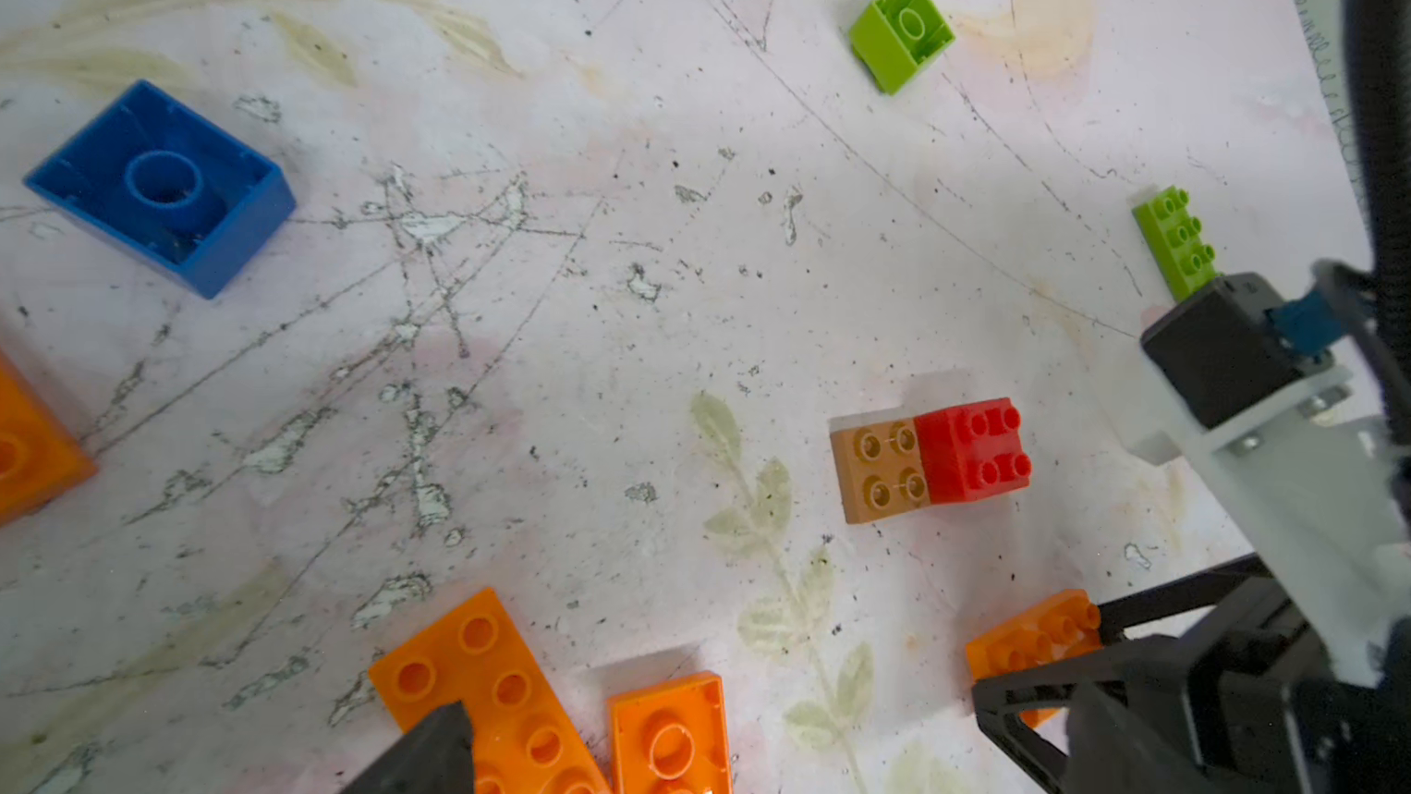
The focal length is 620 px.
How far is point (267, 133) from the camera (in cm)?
16.9
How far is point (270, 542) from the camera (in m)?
0.153
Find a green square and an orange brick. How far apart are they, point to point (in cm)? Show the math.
Green square: at (900, 34), depth ~ 26.0 cm
Orange brick: at (463, 662), depth ~ 15.7 cm
Difference in the image plane ~ 24.1 cm
Depth difference = 26.0 - 15.7 = 10.3 cm
Total distance = sqrt(difference in the image plane**2 + depth difference**2) = sqrt(24.1**2 + 10.3**2) = 26.2 cm
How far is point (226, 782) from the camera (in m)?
0.141
